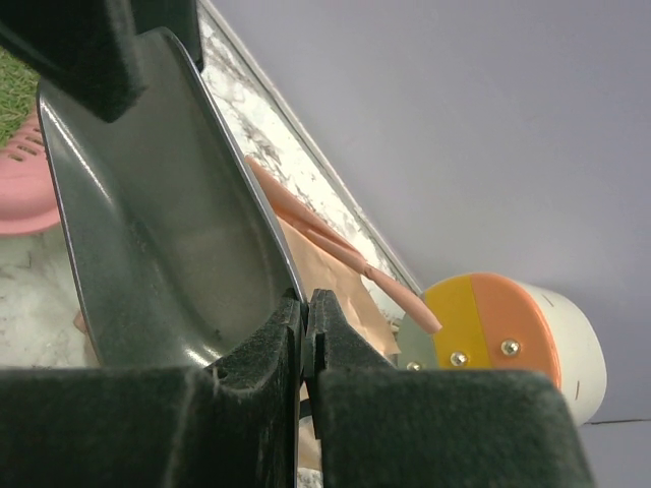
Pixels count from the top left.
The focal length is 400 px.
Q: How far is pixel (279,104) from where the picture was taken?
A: Roughly 28.6 inches.
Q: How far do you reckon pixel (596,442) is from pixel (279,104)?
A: approx 32.3 inches
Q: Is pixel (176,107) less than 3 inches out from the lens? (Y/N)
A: N
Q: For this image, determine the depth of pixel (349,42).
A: The depth is 24.6 inches.
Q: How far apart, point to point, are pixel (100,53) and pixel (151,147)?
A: Roughly 2.3 inches.
